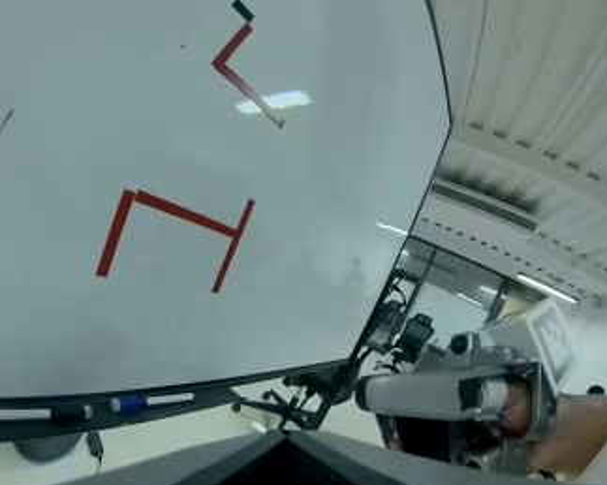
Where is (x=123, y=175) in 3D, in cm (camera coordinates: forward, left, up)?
(21.5, 15.0, 6.1)

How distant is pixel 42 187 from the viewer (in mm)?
164

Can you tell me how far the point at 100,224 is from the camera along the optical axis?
0.684 ft

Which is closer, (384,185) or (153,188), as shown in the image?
(153,188)

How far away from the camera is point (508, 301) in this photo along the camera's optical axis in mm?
4306

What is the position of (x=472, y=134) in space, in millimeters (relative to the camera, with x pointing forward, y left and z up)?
(2428, -1561, 1046)

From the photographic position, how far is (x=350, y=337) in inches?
30.99

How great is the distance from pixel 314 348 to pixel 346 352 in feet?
0.765

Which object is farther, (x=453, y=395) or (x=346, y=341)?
(x=346, y=341)

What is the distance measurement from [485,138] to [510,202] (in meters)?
1.056

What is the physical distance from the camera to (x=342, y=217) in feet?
1.729

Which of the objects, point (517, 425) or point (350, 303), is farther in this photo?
point (350, 303)

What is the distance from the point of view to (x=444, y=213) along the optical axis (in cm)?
393.8

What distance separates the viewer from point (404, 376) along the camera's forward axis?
0.542 ft

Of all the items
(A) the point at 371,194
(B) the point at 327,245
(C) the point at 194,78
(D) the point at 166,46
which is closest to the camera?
(D) the point at 166,46

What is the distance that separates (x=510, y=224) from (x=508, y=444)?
3.780m

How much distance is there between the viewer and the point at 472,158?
2.715 metres

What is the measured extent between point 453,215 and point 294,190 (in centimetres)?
406.3

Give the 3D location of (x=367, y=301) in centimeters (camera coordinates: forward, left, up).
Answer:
(79.6, -18.6, -16.8)

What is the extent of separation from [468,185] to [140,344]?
371.1cm

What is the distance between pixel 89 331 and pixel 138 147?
0.574 feet

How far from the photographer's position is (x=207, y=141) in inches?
10.66

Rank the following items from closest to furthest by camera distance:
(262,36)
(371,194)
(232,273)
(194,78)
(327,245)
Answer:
(194,78) < (262,36) < (232,273) < (327,245) < (371,194)
